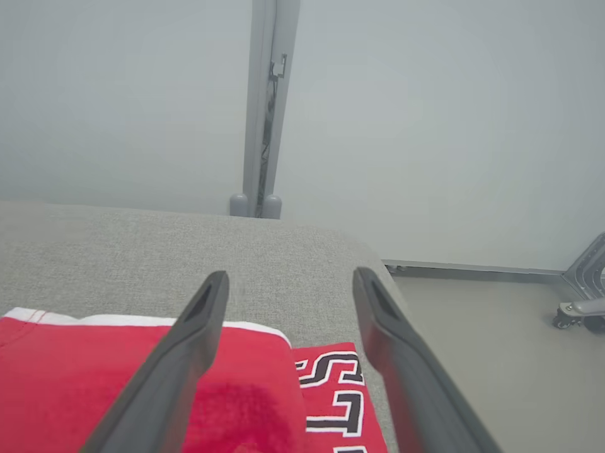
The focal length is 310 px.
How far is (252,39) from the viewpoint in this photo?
51.1cm

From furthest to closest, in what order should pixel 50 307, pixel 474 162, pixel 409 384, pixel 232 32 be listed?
pixel 474 162
pixel 232 32
pixel 50 307
pixel 409 384

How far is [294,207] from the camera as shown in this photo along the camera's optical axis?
26.72 inches

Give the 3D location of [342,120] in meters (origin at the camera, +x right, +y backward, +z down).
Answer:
(0.072, -0.593, -0.194)

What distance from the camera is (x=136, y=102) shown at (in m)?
0.535

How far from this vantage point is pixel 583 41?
0.549 meters

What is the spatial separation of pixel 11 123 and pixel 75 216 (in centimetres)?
35.9

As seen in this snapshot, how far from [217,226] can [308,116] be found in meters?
0.313

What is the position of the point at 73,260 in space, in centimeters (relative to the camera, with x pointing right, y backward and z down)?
(-21.7, -27.8, 3.2)

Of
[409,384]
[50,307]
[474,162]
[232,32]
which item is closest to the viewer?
[409,384]

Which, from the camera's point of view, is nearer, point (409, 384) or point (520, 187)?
point (409, 384)

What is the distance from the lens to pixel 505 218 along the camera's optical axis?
0.742 m

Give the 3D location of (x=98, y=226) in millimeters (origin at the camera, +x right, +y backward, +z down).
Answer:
(-227, -332, 0)

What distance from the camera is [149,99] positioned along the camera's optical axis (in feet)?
1.758

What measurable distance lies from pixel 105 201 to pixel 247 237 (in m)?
0.437

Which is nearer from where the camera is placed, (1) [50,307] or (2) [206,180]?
(1) [50,307]

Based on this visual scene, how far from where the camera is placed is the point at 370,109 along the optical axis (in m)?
0.588

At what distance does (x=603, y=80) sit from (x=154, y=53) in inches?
31.08

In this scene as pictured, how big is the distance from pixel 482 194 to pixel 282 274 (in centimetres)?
58.3

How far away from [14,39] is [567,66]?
92.0cm

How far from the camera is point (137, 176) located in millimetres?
603

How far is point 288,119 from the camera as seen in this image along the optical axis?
58.2cm

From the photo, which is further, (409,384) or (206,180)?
(206,180)
